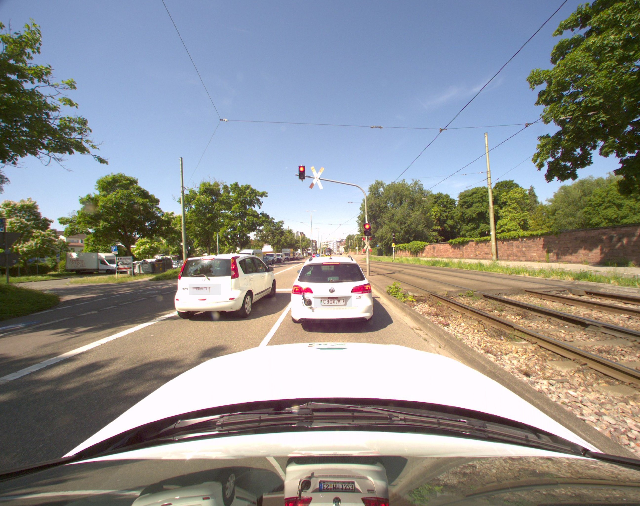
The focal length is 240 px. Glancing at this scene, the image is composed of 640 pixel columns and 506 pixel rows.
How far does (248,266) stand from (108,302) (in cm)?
727

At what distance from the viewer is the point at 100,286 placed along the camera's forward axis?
16.7m

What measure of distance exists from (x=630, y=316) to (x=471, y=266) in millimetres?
10242

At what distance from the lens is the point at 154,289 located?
1256 centimetres

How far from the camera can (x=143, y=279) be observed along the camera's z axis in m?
20.6

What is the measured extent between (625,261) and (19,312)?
81.3ft

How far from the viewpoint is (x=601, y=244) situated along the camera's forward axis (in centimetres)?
1276

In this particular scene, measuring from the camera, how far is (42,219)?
29.8 metres

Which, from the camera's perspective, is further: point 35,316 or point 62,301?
point 62,301

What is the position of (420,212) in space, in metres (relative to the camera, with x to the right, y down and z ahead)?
(20.63, -8.17, 51.21)

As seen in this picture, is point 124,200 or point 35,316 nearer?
point 35,316

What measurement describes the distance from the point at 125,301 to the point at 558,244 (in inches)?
914

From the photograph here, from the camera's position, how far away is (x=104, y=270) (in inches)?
1338

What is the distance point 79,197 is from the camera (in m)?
20.7

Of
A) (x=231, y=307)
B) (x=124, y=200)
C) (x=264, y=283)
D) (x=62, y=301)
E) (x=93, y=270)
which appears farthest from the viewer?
(x=93, y=270)

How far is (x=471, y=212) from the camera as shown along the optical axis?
246ft

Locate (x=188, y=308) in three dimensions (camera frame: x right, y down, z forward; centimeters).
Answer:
(-306, 127, 538)

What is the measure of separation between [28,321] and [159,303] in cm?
319

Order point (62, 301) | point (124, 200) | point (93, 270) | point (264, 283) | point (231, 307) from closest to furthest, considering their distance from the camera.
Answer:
point (231, 307) → point (264, 283) → point (62, 301) → point (124, 200) → point (93, 270)

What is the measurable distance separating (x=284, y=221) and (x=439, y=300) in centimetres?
5251

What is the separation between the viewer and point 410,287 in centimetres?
887

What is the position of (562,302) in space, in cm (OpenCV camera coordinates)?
(636, 135, 639)

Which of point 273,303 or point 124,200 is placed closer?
point 273,303
